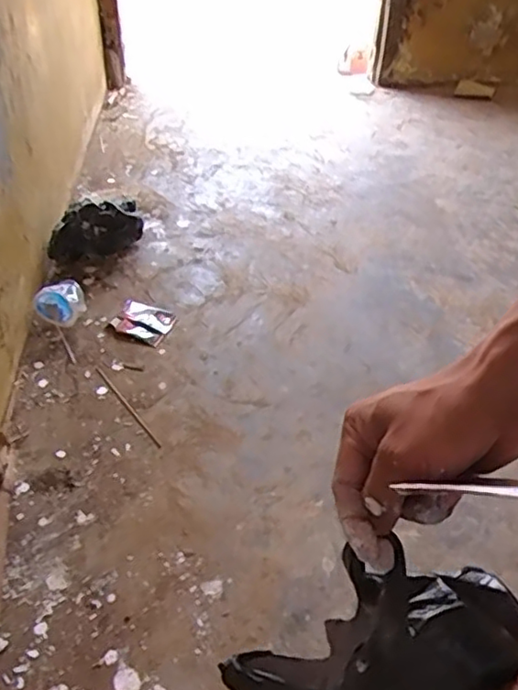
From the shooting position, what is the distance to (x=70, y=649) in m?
0.64

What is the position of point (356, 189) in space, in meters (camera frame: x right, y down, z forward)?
(0.218, -0.351, 1.446)

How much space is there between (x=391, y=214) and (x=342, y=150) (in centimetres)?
32.4

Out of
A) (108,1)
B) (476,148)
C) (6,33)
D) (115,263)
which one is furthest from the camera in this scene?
(108,1)

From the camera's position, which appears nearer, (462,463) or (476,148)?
(462,463)

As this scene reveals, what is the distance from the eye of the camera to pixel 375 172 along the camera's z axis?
1.52m

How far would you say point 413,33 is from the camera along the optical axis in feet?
6.36

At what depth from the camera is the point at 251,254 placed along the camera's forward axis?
1230mm

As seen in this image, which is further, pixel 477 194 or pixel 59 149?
pixel 477 194

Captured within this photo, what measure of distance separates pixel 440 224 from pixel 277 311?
476 mm

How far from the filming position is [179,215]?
1.32 metres

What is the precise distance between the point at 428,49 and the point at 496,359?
1.88 meters

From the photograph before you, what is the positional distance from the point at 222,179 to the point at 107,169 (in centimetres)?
26.8

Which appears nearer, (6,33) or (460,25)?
(6,33)

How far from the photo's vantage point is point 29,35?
3.582 ft

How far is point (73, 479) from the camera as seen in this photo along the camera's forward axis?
0.80m

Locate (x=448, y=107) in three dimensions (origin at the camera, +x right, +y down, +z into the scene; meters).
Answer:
(0.540, -0.677, 1.845)

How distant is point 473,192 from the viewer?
1.46 metres

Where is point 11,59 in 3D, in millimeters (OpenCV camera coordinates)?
(-379, -438, 962)

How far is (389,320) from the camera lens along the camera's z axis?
1.07 meters

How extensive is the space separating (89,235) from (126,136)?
61.1cm

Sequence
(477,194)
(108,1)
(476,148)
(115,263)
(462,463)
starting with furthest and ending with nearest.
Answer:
(108,1) → (476,148) → (477,194) → (115,263) → (462,463)

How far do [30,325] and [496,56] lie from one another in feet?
5.42
